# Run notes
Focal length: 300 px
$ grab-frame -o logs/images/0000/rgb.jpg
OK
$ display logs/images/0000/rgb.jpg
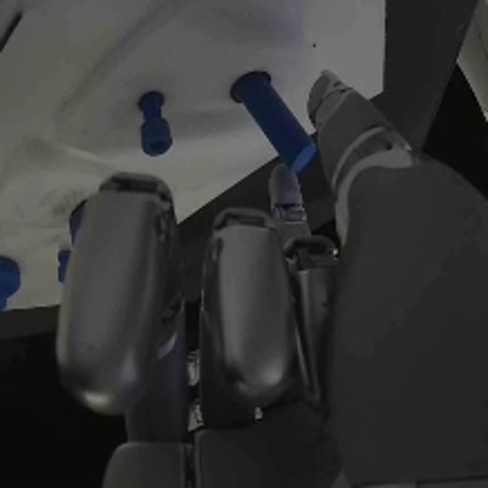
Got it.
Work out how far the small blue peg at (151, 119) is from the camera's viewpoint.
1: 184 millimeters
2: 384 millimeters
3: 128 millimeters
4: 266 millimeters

3

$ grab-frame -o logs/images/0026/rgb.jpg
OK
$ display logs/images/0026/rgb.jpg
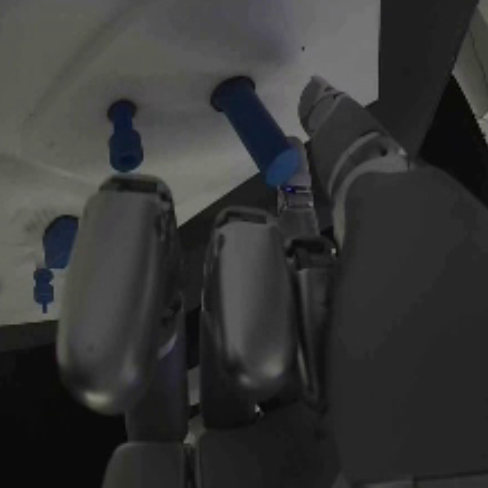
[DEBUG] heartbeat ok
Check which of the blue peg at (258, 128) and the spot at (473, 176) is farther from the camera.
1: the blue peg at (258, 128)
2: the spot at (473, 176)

2

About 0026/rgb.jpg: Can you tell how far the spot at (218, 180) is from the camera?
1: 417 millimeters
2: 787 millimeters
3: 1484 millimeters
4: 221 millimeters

4

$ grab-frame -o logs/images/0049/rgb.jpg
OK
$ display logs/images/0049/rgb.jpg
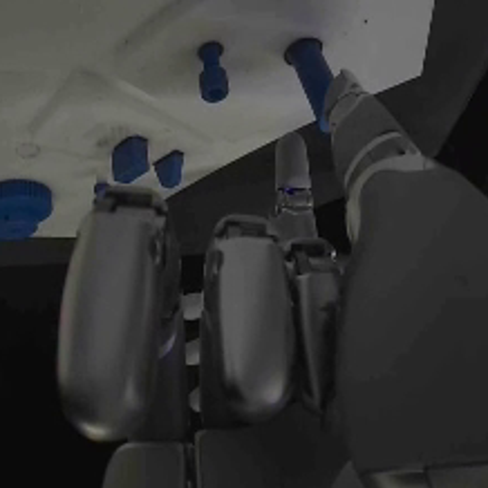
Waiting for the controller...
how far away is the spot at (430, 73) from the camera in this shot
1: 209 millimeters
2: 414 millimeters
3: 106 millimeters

1

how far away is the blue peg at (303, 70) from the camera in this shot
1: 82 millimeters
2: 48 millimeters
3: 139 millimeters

3

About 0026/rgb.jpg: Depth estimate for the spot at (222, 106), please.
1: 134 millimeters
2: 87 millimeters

1

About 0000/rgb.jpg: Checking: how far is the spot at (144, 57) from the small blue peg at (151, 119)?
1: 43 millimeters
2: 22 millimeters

2

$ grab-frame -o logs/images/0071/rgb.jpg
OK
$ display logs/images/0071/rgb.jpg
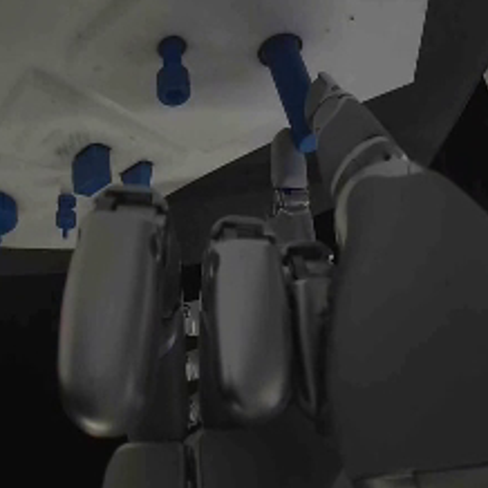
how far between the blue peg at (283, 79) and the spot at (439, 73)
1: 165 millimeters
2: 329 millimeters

1

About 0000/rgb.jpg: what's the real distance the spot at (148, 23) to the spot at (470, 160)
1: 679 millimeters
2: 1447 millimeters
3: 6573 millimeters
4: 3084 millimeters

2

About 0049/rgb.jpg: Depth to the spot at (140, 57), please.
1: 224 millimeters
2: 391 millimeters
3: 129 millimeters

3

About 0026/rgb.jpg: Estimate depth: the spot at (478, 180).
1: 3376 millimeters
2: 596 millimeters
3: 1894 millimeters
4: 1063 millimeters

4

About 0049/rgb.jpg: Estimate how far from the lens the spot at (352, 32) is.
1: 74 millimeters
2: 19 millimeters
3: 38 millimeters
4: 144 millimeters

4

